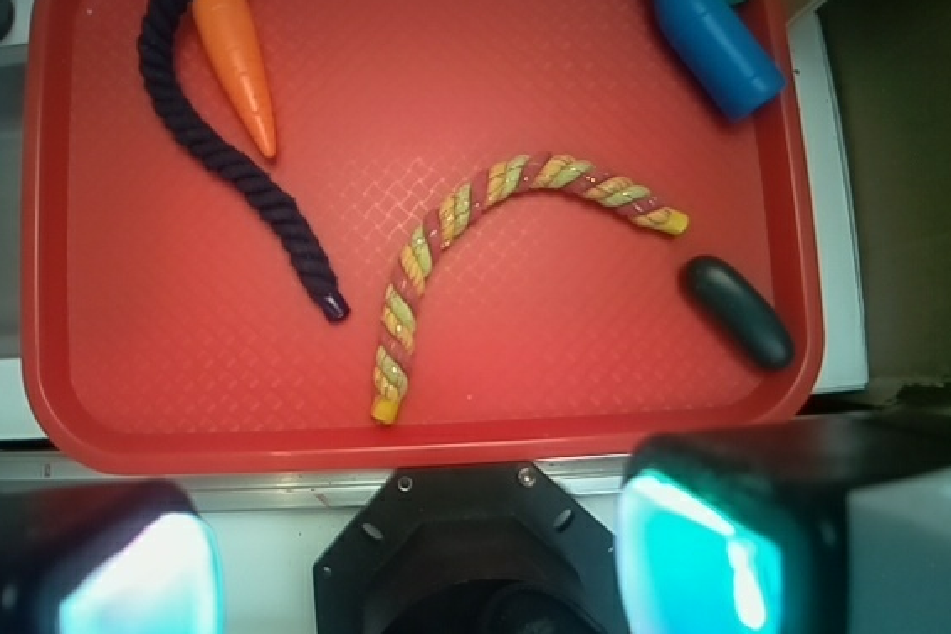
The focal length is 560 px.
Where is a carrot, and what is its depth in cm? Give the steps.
Pixel: (236, 64)
Edge pixels: (217, 79), (265, 64)
Apparent size = √((265 - 217)² + (79 - 64)²) = 50 px
Real size ≈ 2.6 cm
Depth = focal length · real size / apparent size = 560 · 2.6 / 50 = 29.1 cm
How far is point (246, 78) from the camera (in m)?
0.274
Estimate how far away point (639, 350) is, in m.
0.280
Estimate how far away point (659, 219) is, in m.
0.276
